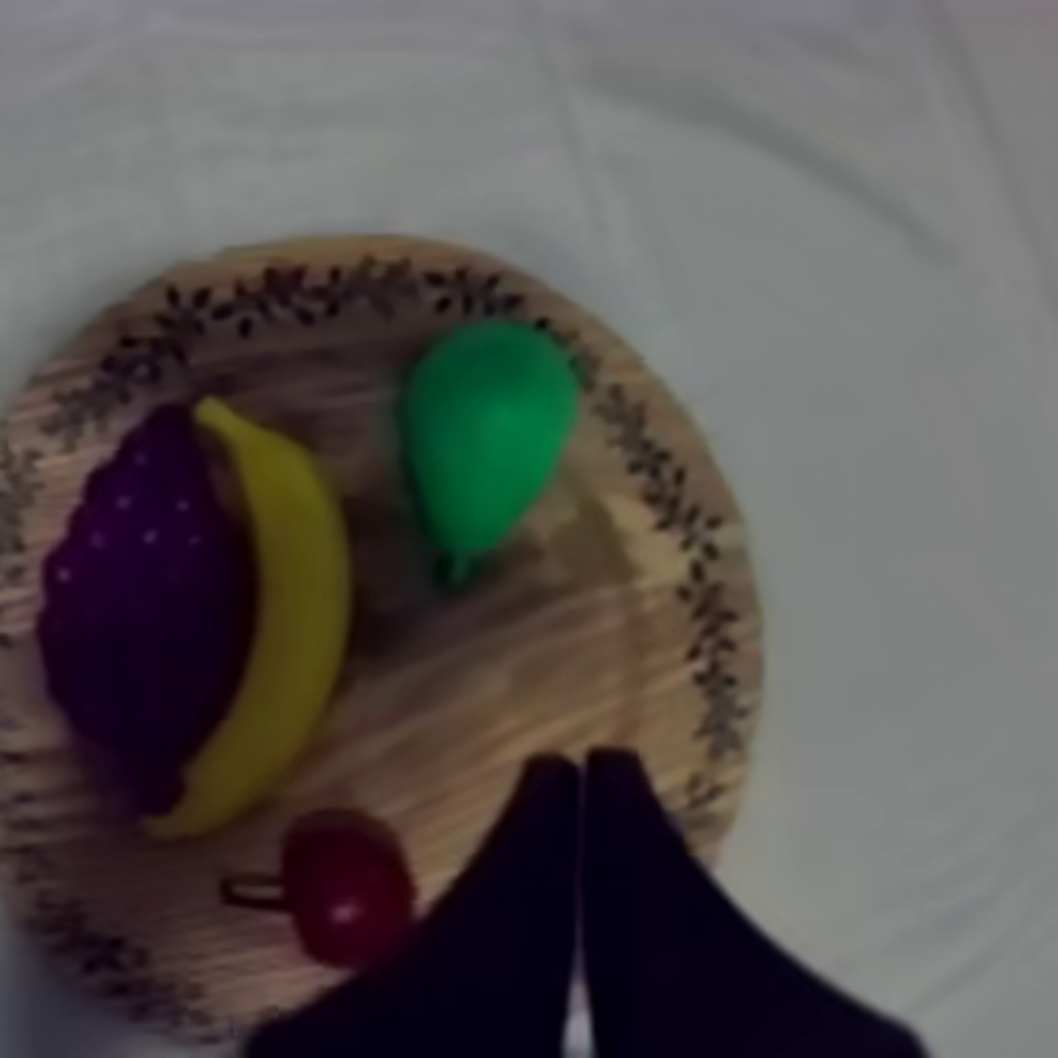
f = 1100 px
> Does the pear at (485, 429) measure less than 70 millimeters from side to side? Return a boolean.
true
> Please compare the small red fruit at (347, 884) and the board at (465, 671) and say which is nearer to the camera.
The small red fruit, I think.
> Not the pixel distance, the real one: how far is the pear at (485, 429) from the board at (465, 671)?
roughly 98 millimeters
> Find the distance between the pear at (485, 429) and the camera.
The pear at (485, 429) sits about 342 millimeters away.
